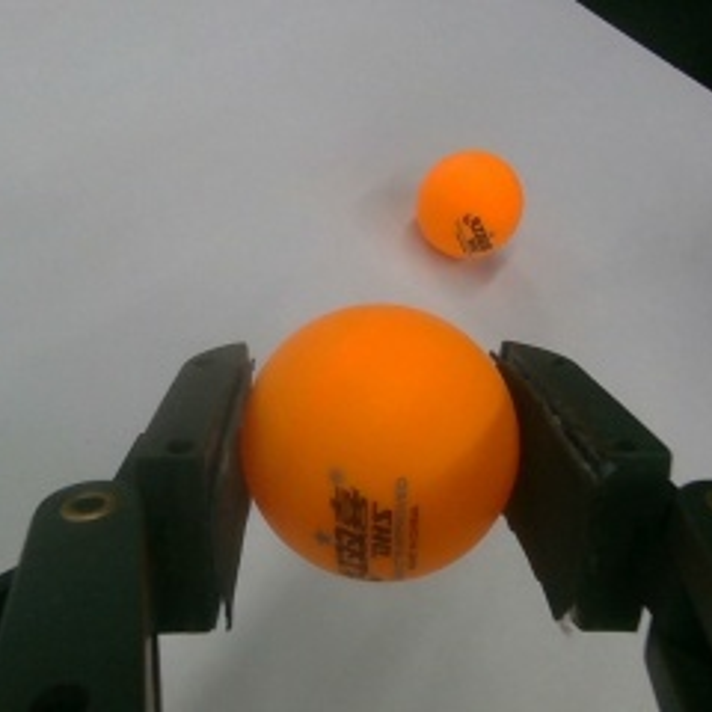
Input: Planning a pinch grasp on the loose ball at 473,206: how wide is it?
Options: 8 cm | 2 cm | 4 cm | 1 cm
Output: 4 cm
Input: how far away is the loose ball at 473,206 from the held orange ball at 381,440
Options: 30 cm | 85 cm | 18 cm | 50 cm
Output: 18 cm
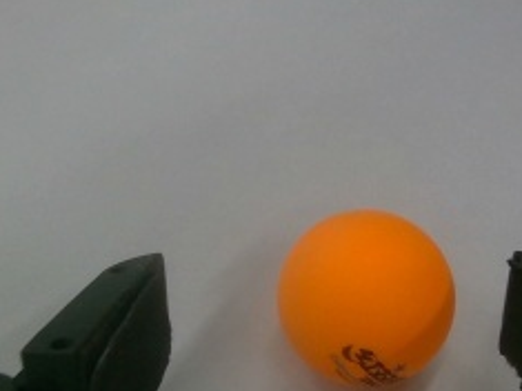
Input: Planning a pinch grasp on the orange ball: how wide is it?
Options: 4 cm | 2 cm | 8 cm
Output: 4 cm
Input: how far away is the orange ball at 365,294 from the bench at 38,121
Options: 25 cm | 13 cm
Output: 13 cm
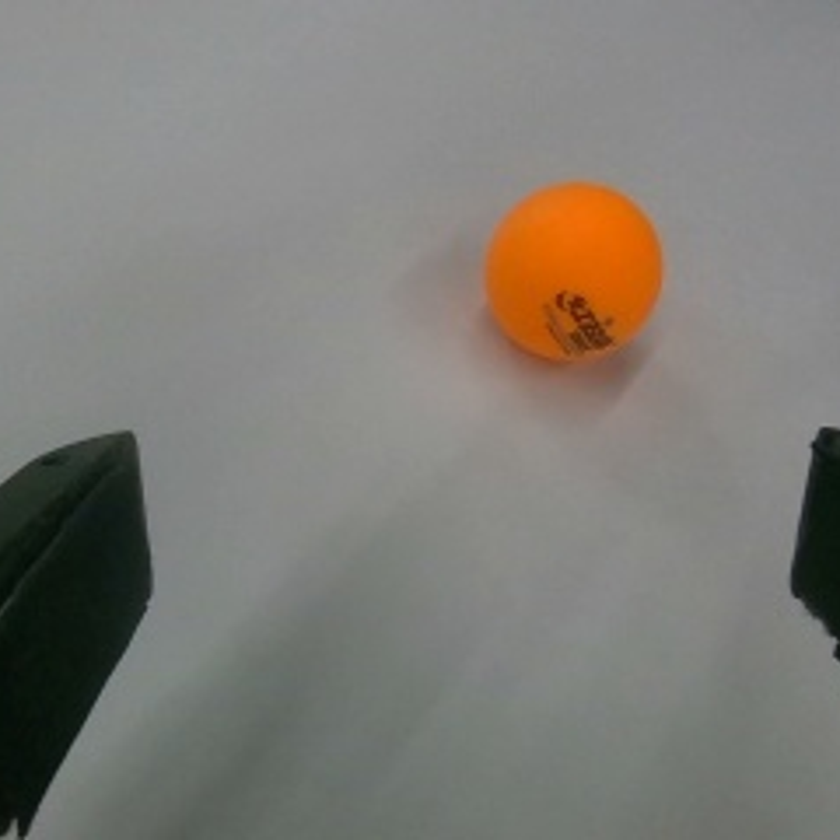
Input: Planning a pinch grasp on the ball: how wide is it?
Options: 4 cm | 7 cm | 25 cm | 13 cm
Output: 4 cm
